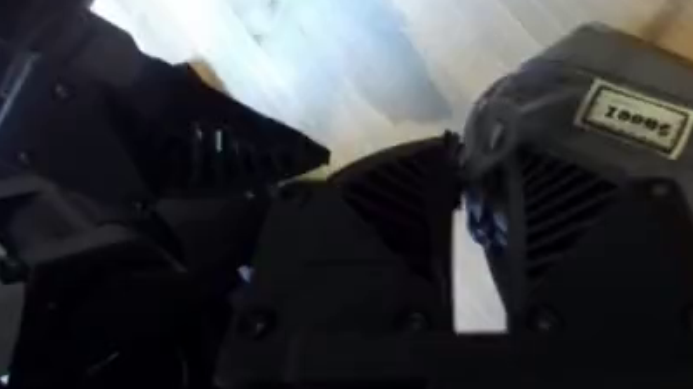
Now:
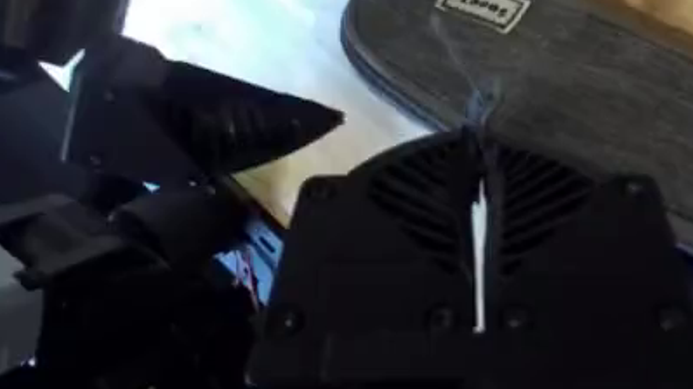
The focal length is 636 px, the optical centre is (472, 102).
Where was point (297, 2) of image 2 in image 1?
out of view
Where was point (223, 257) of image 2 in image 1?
[245, 270]
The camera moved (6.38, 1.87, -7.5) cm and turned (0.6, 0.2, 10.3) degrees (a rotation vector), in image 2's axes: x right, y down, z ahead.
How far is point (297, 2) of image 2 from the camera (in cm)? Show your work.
In image 1: out of view, so can't triangulate
Depth ~ 38.1 cm
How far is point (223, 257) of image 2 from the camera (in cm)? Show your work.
In image 1: (245, 270)
Lens distortion: small
With the camera's turn undone = (245, 270) rotated by (-0.6, -0.2, -10.3) degrees = (276, 316)
Disparity in y = 316 - 257 = 59 px
Pixels from centre = 316 - 102 = 214 px
Depth = (focal length * move down - pixels from centre * move ahead) / disparity = (636 * 1.87 - 214 * (-7.5)) / 59 = (1189.32 - (-1605)) / 59 = 2794.32 / 59 = 47.4 cm
